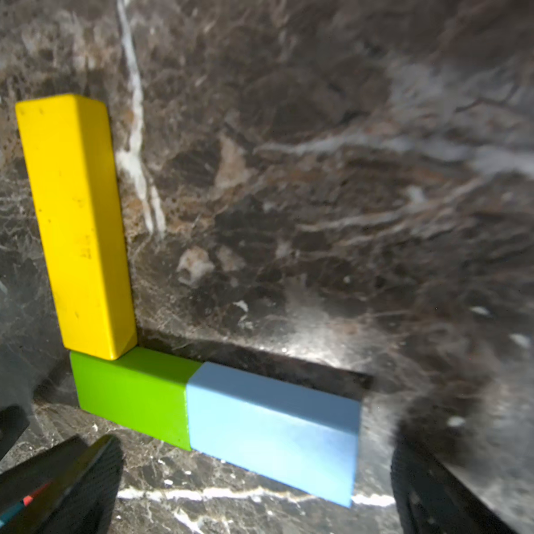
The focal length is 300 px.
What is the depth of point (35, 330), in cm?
16.2
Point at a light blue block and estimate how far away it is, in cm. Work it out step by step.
Position in the image: (280, 429)
Opposite edges: (187, 410), (356, 455)
Size in the image = √((356 − 187)² + (455 − 410)²) = 175 px
True size ≈ 5.9 cm
Depth = focal length × true size / size in the image = 300 × 5.9 / 175 = 10.1 cm
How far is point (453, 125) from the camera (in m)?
0.071
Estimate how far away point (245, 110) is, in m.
0.088
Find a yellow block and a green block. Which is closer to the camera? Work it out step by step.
Yellow block: pixel (64, 125), depth ≈ 9.7 cm
Green block: pixel (132, 390), depth ≈ 11.9 cm
Depths: 9.7 < 11.9
Closer to the camera: yellow block
